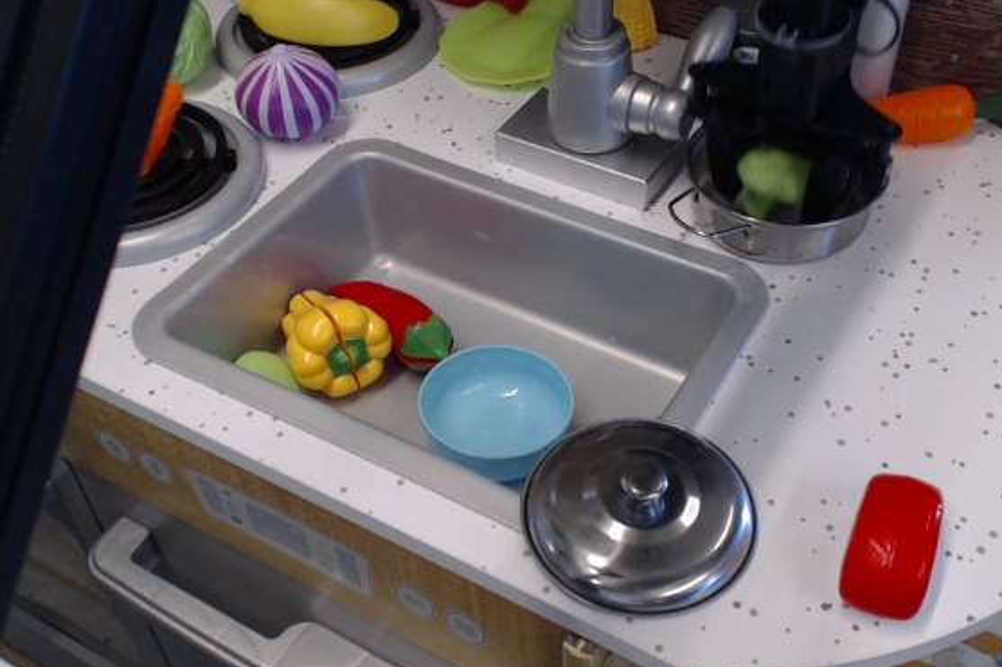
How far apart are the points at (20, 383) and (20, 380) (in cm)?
0.1
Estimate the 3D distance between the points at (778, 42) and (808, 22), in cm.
1.4
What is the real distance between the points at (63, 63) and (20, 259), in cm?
2.9
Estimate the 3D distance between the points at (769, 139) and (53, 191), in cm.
40.0
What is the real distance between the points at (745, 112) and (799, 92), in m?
0.044
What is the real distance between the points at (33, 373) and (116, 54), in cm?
5.0
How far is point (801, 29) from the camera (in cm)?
45.1
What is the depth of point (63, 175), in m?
0.159
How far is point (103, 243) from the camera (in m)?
0.171
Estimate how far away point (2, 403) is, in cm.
16.6
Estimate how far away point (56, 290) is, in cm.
16.6
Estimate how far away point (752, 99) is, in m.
0.495
